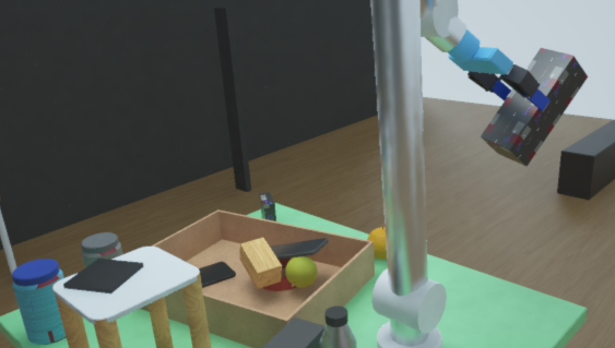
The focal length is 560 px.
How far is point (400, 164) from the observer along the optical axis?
0.73 m

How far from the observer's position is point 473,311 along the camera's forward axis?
38.05 inches

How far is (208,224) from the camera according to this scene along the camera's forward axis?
1.27 metres

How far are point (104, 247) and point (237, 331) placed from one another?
0.34m

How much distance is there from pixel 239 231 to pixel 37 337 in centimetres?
46.1

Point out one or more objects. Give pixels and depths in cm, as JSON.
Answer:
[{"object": "jar", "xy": [38, 300], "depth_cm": 93.8}, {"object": "box", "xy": [527, 119], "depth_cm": 97.6}, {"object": "tile", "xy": [104, 275], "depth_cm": 74.5}]

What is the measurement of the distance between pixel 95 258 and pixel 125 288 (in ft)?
1.31

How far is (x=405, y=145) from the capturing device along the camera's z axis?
2.356 ft

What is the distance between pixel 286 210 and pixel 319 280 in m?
0.39

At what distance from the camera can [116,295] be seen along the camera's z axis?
2.318ft

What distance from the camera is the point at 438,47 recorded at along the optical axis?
94.3cm

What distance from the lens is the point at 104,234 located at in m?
1.13

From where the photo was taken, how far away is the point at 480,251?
2.62 m

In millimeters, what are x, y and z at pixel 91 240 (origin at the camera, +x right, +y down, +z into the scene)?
(-422, 131, 1108)

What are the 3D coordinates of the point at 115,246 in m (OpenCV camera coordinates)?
(-0.374, 0.141, 1.103)
